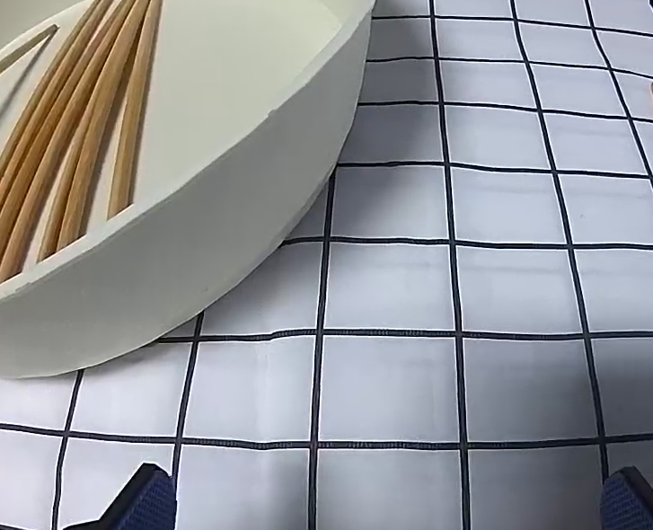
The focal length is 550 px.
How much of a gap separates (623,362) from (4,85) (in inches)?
13.48

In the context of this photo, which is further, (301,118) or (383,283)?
(383,283)

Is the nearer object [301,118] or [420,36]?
[301,118]

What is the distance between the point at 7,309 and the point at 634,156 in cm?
25.0

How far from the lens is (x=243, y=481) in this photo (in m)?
0.16

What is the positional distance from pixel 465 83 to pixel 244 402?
18.1 centimetres

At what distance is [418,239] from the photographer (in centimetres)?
20.7

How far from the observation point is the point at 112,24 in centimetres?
27.6

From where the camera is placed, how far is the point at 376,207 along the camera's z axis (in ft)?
0.71

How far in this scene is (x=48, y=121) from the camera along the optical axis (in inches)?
9.28

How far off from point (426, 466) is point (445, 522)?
0.062ft

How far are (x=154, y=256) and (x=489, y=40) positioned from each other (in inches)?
8.81

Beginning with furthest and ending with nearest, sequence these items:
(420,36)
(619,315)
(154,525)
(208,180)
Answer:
1. (420,36)
2. (619,315)
3. (208,180)
4. (154,525)

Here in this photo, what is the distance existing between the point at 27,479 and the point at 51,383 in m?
0.04

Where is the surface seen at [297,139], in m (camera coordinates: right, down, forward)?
(-0.009, -0.037, 0.159)

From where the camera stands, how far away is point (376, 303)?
19.3 cm

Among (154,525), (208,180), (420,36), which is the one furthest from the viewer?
(420,36)

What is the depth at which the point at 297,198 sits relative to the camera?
0.18m

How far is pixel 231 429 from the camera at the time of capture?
174 mm

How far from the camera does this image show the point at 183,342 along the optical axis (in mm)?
195

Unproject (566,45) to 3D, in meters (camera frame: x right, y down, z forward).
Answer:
(0.129, -0.125, 0.269)

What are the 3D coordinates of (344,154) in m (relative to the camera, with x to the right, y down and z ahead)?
(0.007, -0.048, 0.234)

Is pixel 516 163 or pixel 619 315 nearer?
pixel 619 315
